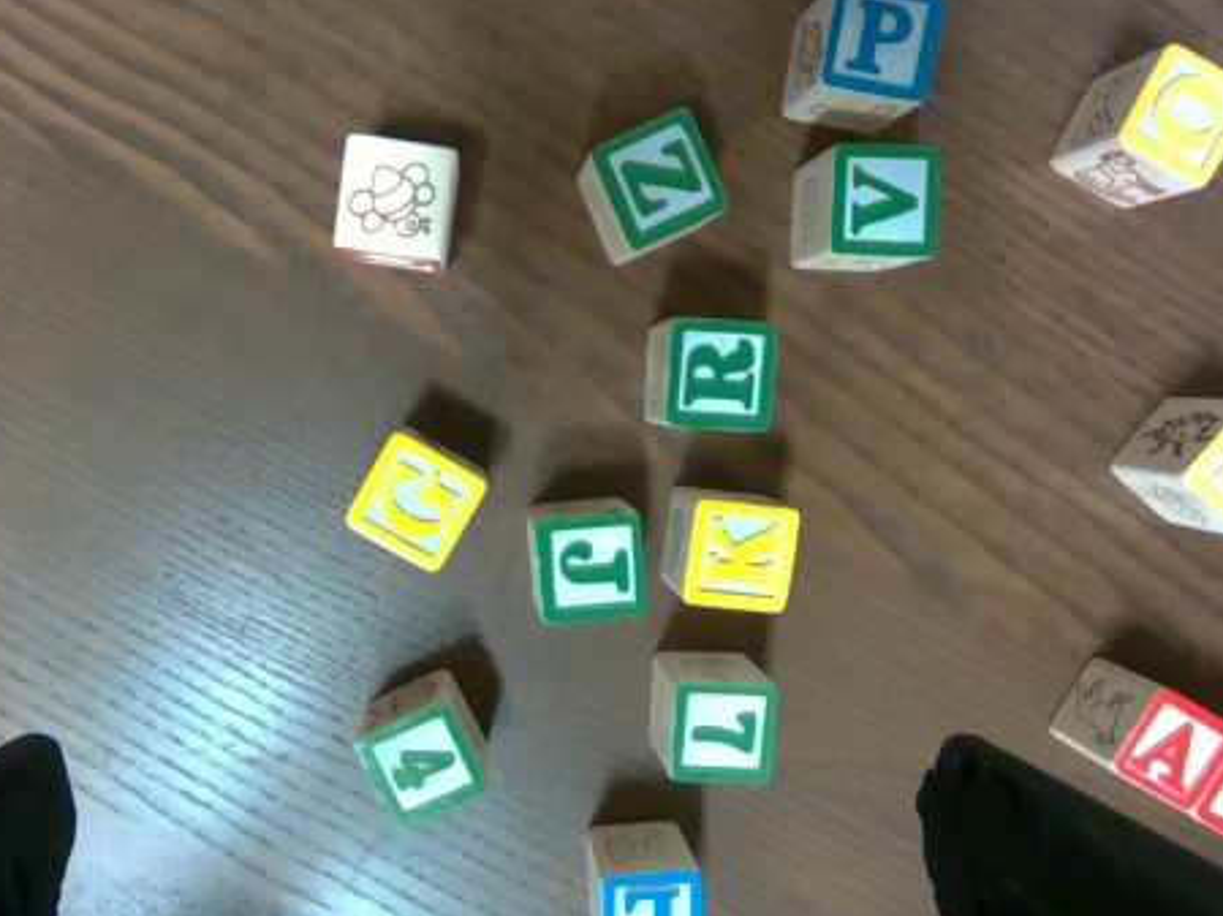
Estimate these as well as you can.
Q: Give me the width of the yellow cube @ (419,493), please.
A: 2.9 centimetres
Q: Check whether the width of the pale picture cube @ (403,175) is under 2 centimetres. Return a boolean.
A: false
Q: Camera distance of the pale picture cube @ (403,175)?
A: 23.6 centimetres
